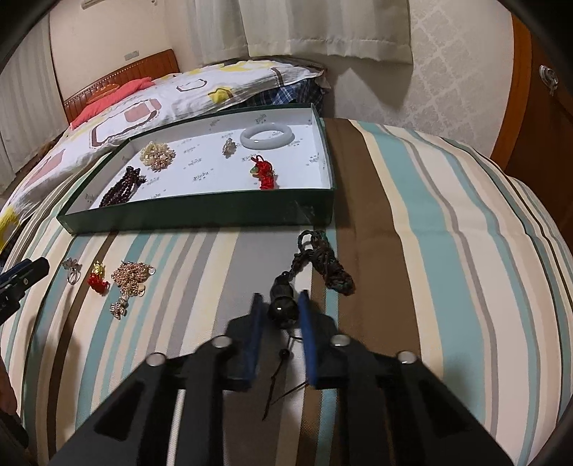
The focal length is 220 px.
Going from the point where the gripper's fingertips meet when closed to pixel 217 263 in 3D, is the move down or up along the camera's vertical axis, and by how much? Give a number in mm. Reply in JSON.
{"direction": "up", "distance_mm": 24}

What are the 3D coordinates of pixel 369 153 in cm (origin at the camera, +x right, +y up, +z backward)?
(10.7, 11.0, -22.8)

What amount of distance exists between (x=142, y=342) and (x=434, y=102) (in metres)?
0.862

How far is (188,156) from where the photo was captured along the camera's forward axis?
0.262 metres

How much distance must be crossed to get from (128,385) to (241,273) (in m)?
0.103

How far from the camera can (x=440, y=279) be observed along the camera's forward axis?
0.124 meters

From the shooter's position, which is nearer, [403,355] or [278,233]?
[403,355]

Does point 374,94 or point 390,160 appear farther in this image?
point 374,94

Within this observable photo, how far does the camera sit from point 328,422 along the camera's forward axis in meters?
0.082

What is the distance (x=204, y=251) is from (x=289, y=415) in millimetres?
126

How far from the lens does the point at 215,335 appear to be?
0.388ft

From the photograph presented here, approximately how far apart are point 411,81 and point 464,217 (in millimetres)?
650

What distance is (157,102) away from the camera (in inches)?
21.42

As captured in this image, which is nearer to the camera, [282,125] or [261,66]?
[282,125]

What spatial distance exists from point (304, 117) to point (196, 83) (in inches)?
25.03

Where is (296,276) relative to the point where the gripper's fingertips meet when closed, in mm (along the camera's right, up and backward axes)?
(10, 17, -11)

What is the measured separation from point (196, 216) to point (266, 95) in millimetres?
716

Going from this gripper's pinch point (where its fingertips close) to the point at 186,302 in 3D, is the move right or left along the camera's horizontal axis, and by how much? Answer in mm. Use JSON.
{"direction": "left", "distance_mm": 63}

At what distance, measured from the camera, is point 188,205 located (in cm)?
15.2

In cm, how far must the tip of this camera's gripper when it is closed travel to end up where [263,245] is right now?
4.8

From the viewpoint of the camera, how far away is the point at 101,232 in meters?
0.187

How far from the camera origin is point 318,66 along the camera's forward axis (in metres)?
0.674

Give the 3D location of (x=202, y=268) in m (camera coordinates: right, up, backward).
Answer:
(-0.055, -0.016, -0.149)

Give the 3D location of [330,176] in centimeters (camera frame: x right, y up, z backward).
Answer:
(3.8, 5.2, -15.4)

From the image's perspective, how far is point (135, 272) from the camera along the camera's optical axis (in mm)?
146

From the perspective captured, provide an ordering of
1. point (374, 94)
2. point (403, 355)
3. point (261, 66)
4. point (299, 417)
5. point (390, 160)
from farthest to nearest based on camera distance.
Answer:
point (261, 66), point (374, 94), point (390, 160), point (299, 417), point (403, 355)

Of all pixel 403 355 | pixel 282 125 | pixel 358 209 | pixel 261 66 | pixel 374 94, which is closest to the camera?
pixel 403 355
